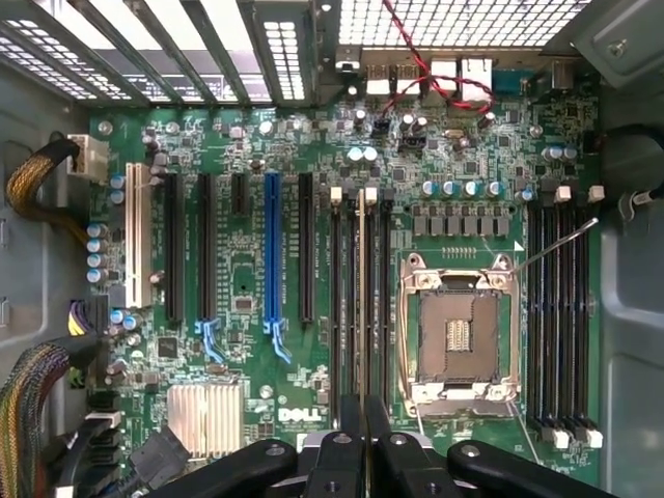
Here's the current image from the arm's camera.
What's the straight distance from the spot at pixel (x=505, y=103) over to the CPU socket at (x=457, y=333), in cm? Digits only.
15.0

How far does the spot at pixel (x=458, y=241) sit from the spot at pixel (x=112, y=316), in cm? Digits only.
22.0

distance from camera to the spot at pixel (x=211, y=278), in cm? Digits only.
25.6

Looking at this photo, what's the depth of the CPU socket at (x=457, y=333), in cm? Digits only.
25.9

